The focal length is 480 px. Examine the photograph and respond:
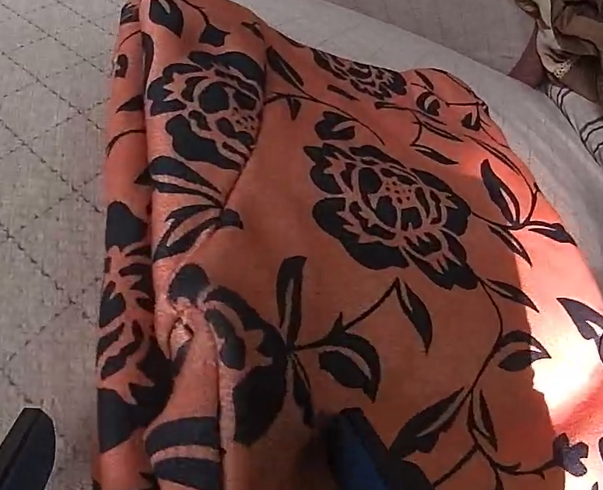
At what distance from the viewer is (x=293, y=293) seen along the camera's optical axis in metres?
0.118

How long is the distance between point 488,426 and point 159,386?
99 millimetres

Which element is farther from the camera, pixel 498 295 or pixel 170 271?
pixel 498 295

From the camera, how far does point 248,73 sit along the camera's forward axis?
0.170 meters

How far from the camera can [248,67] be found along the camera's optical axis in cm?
17.2

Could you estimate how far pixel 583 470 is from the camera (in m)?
0.137

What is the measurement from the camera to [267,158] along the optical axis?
0.145 meters

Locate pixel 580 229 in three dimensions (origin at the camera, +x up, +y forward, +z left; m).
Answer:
(0.020, 0.390, -0.262)

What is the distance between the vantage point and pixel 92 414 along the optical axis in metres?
0.121

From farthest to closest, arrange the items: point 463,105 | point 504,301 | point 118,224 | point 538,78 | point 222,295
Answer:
point 538,78
point 463,105
point 504,301
point 118,224
point 222,295

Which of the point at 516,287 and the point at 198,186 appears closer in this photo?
the point at 198,186

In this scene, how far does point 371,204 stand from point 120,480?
0.382 ft

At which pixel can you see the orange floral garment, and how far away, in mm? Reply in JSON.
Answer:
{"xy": [345, 254], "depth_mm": 139}

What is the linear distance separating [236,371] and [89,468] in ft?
0.202

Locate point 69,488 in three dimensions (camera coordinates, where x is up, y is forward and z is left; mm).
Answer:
(-65, 104, 59)

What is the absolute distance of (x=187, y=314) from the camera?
0.095 m

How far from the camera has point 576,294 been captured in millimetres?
198

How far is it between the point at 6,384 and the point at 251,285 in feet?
0.255
